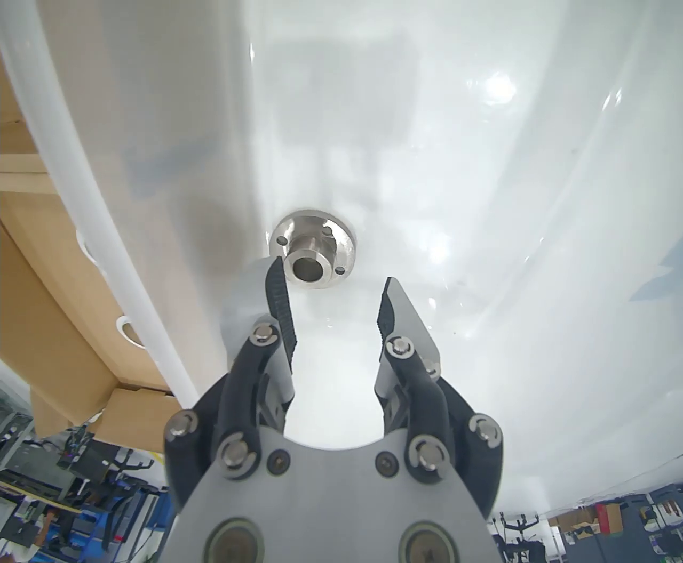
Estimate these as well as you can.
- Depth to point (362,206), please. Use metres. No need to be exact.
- ~0.15 metres.
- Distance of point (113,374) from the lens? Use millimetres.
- ~313 millimetres.
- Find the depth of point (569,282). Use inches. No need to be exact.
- ~7 inches.
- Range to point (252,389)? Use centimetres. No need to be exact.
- ~7 centimetres.
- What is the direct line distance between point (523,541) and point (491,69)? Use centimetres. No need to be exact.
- ~465 centimetres.
